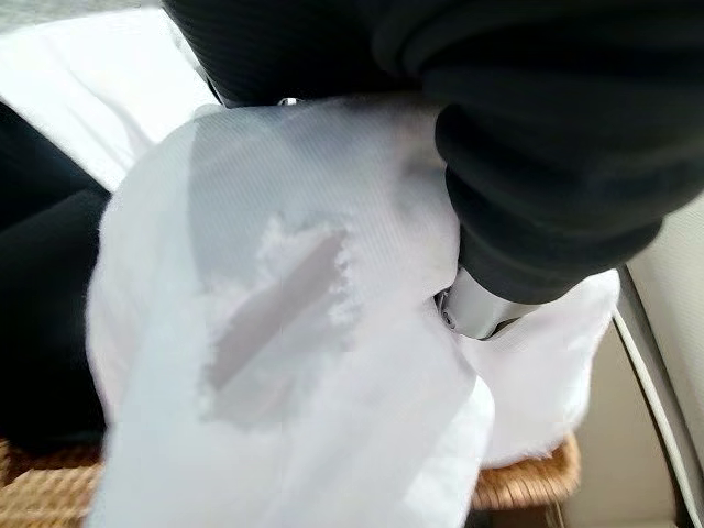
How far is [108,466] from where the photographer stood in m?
0.082

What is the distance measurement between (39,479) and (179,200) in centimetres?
20.1

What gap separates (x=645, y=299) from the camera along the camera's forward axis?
24.3 cm

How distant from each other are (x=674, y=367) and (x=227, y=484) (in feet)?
0.884

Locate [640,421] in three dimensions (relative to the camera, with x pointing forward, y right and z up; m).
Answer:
(0.210, 0.174, -0.086)

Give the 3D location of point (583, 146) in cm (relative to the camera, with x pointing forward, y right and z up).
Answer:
(4.8, 3.2, 1.9)

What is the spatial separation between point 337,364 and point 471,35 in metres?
0.075

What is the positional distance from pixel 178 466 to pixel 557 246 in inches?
3.85

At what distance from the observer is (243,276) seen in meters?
0.082

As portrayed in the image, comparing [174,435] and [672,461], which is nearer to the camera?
[174,435]

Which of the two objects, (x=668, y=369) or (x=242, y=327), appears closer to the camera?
(x=242, y=327)

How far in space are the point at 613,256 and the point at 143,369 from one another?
0.348 feet

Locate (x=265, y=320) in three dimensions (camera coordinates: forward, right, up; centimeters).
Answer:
(8.7, -2.4, -1.0)

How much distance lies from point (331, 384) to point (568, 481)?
181 millimetres

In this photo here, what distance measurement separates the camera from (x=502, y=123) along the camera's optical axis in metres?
0.054

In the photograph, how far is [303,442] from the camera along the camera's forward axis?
9.1 cm

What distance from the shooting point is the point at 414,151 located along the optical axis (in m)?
0.069

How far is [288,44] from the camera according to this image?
6.1 cm

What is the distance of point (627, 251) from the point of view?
61mm

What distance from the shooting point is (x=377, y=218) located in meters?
0.072

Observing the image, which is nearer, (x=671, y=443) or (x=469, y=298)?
(x=469, y=298)
